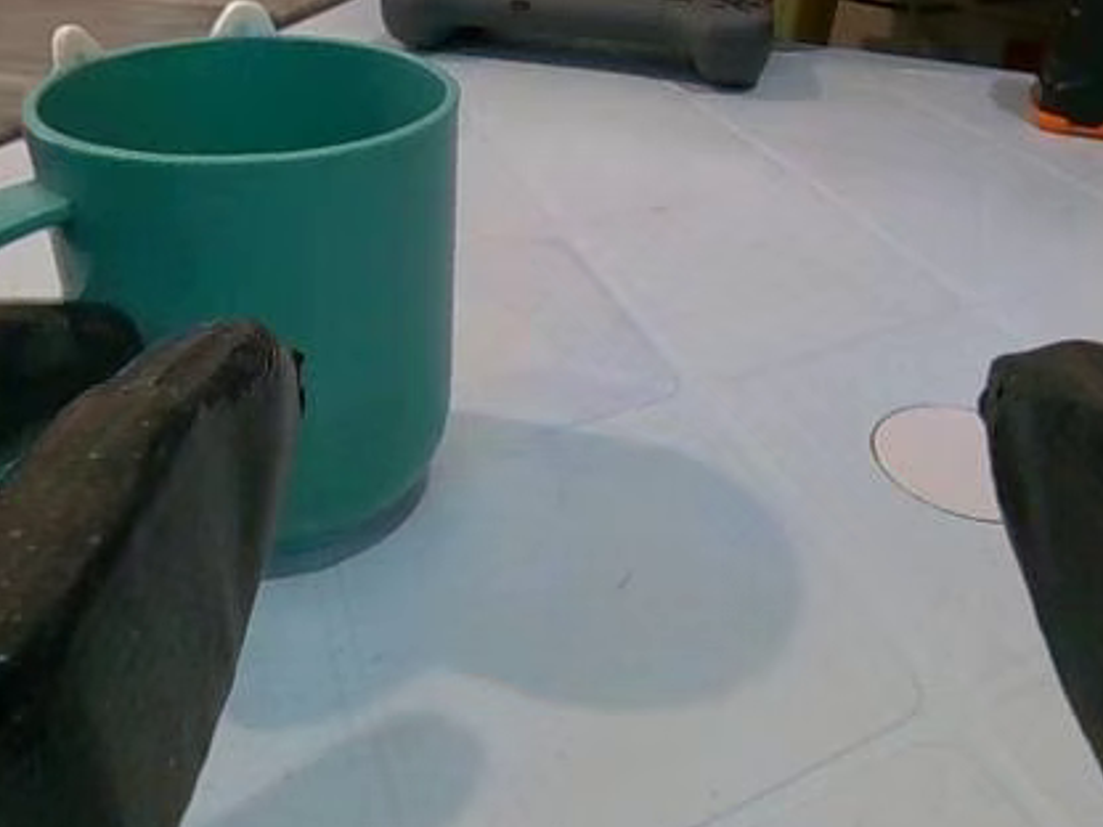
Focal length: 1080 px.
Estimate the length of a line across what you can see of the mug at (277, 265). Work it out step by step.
Actual size ≈ 9.9 cm
Edges: (33, 96), (449, 385)
Size in the image = √((449 - 33)² + (385 - 96)²) = 507 px
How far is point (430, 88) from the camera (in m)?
0.226
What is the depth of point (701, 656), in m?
0.216
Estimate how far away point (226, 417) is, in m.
0.083
